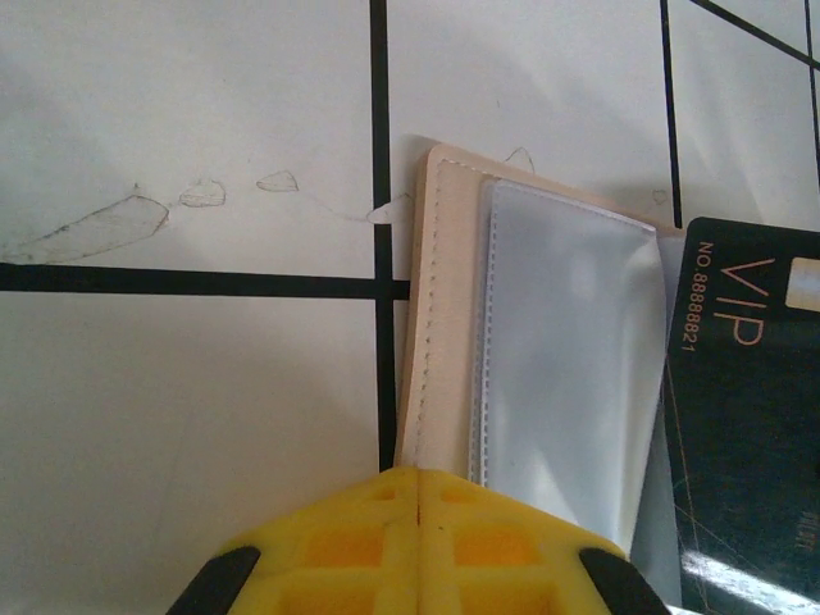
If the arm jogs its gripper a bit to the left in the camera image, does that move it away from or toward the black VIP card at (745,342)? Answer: away from
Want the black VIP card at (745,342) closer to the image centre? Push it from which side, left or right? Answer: right
